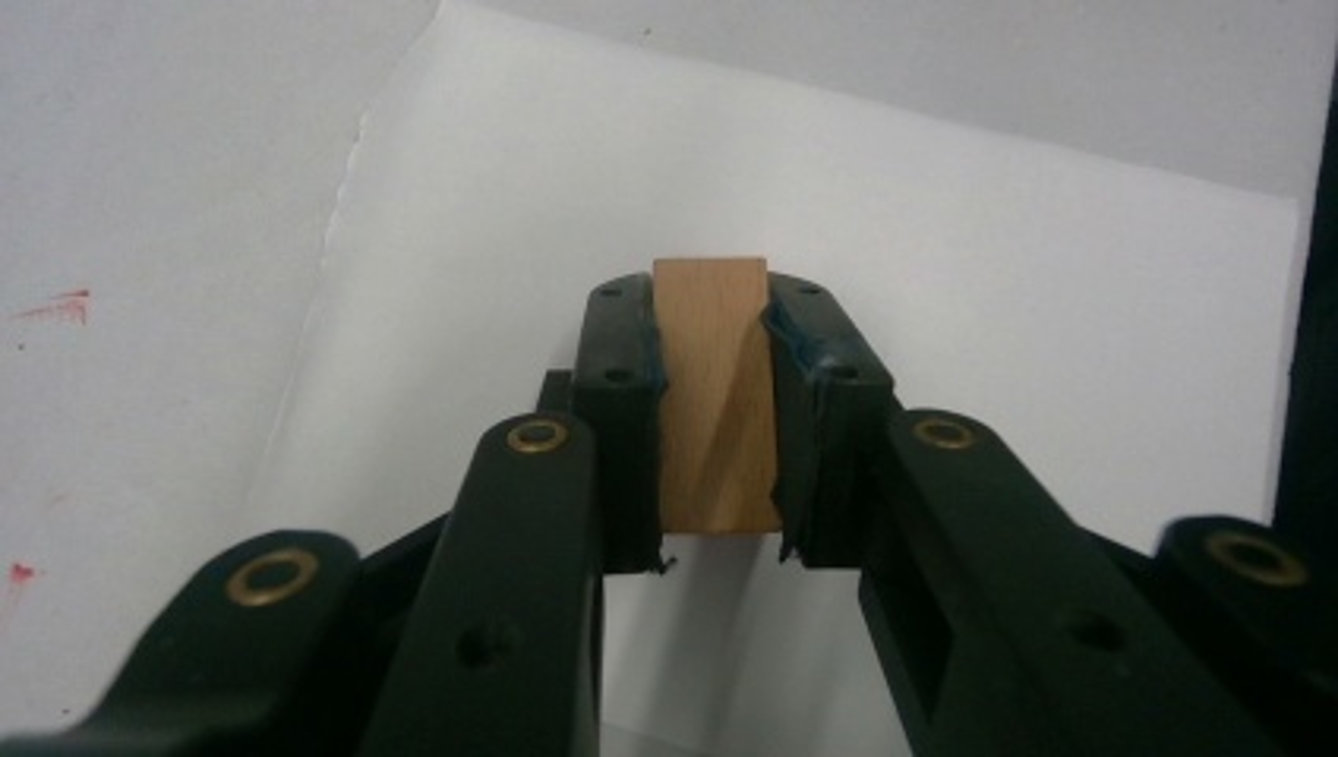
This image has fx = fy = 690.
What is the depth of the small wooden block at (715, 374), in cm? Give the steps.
Actual span: about 3.9 cm
Endpoints: (711, 261), (721, 532)
Span in pixels = sqrt((721 - 711)^2 + (532 - 261)^2) = 271 px
Depth = focal length * actual span / span in pixels = 690 * 3.9 / 271 = 9.9 cm
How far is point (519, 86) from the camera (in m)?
0.12
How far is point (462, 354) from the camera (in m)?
0.11
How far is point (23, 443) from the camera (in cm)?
11.1
